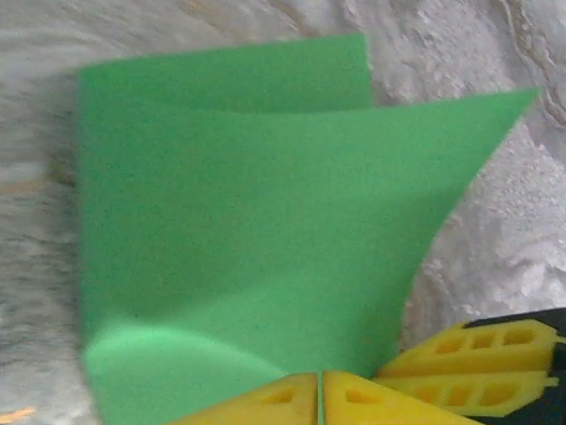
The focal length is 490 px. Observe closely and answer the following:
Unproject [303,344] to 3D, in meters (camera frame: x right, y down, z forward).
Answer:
(0.006, 0.039, 0.145)

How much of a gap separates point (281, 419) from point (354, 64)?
0.106 m

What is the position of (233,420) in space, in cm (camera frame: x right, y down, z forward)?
(-0.7, 3.0, 7.1)

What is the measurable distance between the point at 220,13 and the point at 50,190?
0.182 ft

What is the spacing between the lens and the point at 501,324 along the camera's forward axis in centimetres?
15.7

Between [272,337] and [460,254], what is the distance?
0.093 m

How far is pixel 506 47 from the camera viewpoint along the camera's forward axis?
0.629 ft

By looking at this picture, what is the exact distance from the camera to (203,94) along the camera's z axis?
0.117 m

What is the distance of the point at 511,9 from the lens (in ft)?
0.622

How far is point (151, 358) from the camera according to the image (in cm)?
11.8

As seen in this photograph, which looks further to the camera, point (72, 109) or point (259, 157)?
point (259, 157)

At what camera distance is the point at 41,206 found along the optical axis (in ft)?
0.328

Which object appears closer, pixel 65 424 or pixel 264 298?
pixel 65 424

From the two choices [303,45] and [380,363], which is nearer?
[303,45]

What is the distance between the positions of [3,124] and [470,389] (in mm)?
130

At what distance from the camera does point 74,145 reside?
102 millimetres

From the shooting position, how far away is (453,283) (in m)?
0.191

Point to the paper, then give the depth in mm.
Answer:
(242,214), 122 mm
